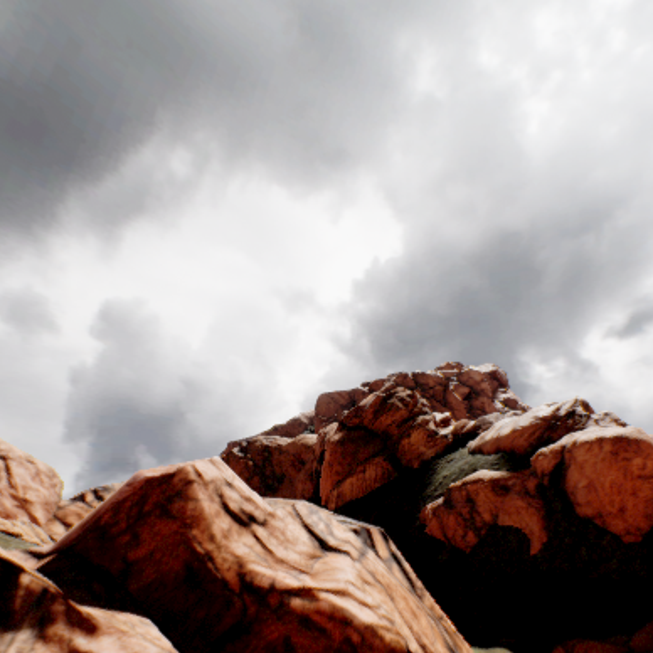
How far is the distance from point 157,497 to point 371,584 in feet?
16.4

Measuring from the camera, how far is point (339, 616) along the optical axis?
8978 mm

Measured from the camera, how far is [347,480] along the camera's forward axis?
44.9m

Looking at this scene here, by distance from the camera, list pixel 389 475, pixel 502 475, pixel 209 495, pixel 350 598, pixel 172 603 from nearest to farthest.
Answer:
pixel 172 603 → pixel 350 598 → pixel 209 495 → pixel 502 475 → pixel 389 475

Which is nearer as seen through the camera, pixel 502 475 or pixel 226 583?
pixel 226 583

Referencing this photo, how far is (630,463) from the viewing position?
958 inches

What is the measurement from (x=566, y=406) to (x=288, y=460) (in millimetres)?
36775

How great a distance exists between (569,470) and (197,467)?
22513mm

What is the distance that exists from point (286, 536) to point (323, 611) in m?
2.73

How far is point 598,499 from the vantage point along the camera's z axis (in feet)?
80.5

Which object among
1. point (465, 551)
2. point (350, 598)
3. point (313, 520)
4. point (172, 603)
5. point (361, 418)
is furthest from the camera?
point (361, 418)

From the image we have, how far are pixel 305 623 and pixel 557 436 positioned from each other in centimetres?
2623

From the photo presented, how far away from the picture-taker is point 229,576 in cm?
916

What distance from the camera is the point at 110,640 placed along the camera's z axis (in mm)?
6748

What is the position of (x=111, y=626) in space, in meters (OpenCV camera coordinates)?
(-3.03, 4.30, 7.00)

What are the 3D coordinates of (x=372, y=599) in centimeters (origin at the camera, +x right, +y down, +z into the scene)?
(95, 564, 1022)

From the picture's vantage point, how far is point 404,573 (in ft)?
47.7

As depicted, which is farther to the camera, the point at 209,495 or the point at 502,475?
the point at 502,475

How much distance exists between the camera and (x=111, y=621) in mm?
7189

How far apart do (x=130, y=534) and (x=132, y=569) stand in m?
0.62

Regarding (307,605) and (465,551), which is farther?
(465,551)

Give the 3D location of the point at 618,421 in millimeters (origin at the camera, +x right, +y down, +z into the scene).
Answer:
(16443, 5711, 30070)

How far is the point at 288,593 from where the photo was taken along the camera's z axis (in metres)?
9.12
